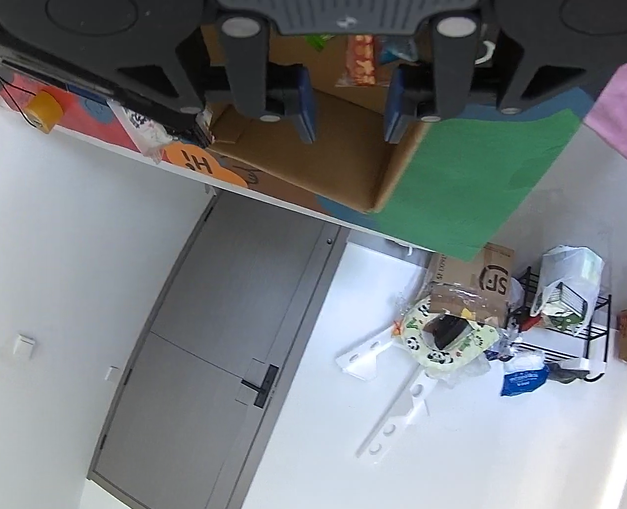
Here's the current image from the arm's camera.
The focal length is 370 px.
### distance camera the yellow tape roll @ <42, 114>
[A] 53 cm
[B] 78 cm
A

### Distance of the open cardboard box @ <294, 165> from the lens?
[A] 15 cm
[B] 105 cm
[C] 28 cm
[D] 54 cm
C

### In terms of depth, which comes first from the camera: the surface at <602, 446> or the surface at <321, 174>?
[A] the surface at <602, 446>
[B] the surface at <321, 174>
B

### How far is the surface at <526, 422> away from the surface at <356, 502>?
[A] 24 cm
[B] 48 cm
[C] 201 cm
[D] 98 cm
D

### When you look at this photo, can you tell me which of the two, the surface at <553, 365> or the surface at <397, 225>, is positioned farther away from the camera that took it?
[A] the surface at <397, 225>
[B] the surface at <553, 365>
B

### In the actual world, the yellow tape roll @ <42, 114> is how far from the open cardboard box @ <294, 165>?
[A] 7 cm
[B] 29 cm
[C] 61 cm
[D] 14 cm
C

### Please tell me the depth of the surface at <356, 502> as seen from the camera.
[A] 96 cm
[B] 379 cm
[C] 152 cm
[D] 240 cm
C

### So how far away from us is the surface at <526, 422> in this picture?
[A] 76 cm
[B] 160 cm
B

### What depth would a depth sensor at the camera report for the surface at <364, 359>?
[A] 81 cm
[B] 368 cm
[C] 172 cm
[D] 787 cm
C

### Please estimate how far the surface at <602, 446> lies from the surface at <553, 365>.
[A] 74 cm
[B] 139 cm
A

